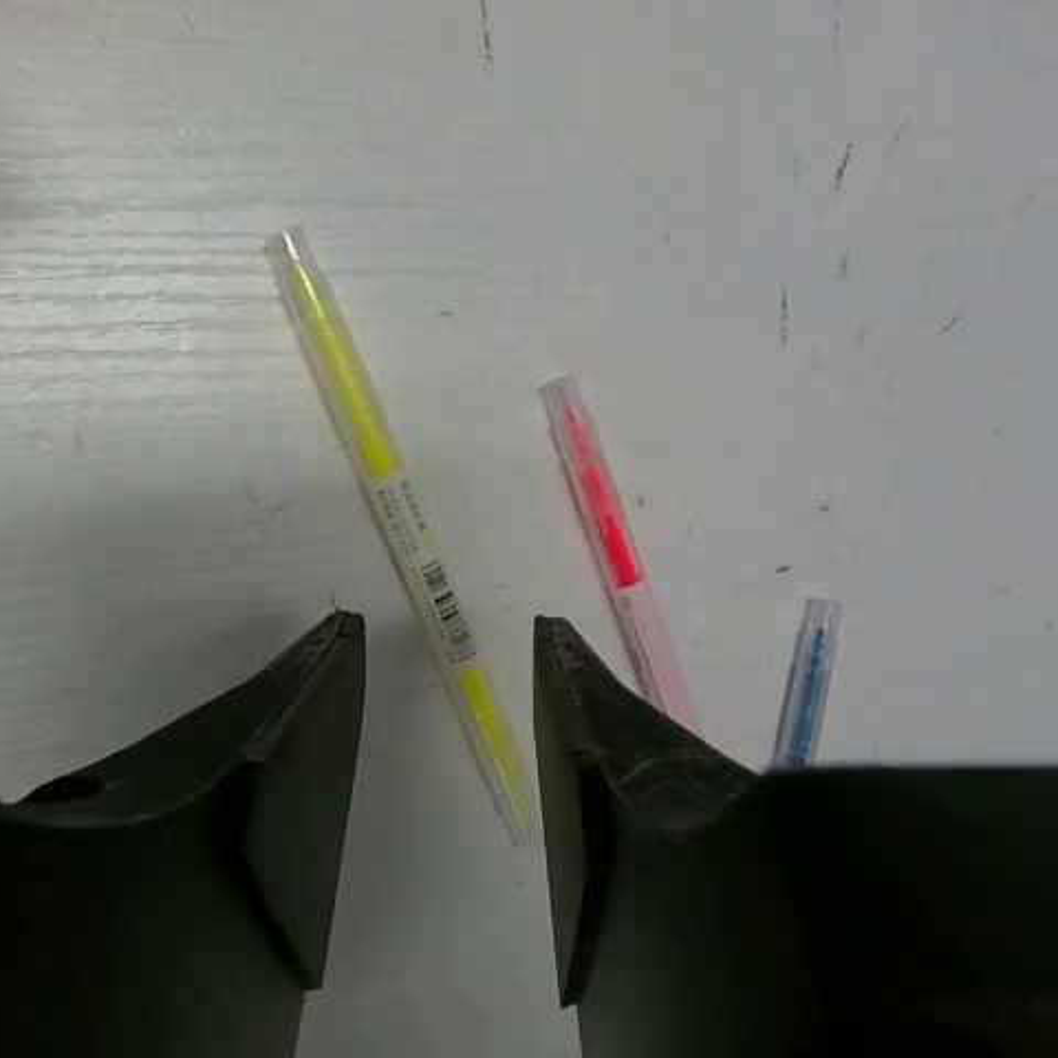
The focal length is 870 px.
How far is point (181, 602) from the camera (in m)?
0.178
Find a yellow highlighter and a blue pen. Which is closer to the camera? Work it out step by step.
Yellow highlighter: pixel (325, 336), depth: about 17.9 cm
Blue pen: pixel (810, 682), depth: about 24.6 cm
Compare the depths: 17.9 < 24.6
Answer: yellow highlighter
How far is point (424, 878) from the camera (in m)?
0.208
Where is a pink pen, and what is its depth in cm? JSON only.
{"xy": [589, 474], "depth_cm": 20.7}
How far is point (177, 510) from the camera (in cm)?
17.6
